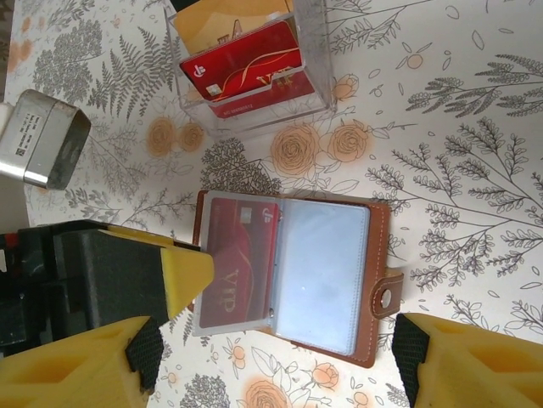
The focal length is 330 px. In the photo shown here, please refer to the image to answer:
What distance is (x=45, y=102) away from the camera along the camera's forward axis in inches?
6.05

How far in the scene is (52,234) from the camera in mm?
155

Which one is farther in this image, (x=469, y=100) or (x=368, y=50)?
(x=368, y=50)

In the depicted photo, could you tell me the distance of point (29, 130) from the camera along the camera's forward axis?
5.95 inches

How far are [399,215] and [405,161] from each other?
0.112ft

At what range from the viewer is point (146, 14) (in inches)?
13.57

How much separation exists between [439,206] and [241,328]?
151mm

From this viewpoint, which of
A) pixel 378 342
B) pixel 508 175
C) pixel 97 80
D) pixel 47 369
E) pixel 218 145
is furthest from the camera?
pixel 97 80

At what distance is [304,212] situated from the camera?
0.23 m

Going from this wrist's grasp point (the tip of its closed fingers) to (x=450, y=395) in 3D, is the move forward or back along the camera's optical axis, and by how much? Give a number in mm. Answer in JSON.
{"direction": "back", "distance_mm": 27}

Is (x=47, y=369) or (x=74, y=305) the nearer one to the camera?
(x=47, y=369)

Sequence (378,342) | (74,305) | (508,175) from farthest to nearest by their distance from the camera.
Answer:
1. (378,342)
2. (508,175)
3. (74,305)

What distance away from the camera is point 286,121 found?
9.81 inches

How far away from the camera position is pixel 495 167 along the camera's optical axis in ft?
0.61

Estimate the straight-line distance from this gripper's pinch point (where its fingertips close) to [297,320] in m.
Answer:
0.14

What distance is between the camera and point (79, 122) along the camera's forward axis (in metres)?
0.16

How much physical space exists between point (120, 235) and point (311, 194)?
132 mm

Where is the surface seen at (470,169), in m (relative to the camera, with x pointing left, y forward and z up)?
(-0.114, 0.191, 0.020)

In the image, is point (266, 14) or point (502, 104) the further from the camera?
point (266, 14)

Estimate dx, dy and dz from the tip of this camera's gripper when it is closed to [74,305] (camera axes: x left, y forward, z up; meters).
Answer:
(0.092, 0.055, -0.010)

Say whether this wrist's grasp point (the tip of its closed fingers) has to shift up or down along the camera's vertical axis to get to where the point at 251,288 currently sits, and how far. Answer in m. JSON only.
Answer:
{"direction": "down", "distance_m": 0.023}

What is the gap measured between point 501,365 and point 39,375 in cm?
9.7

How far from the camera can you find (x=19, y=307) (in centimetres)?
13.2

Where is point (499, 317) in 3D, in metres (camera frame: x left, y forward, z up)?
(-0.124, 0.180, -0.062)

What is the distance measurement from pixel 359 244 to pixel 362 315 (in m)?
0.04

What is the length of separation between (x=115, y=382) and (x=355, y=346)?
0.17 m

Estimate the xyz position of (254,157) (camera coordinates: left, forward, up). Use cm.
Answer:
(1.6, 26.7, 3.7)
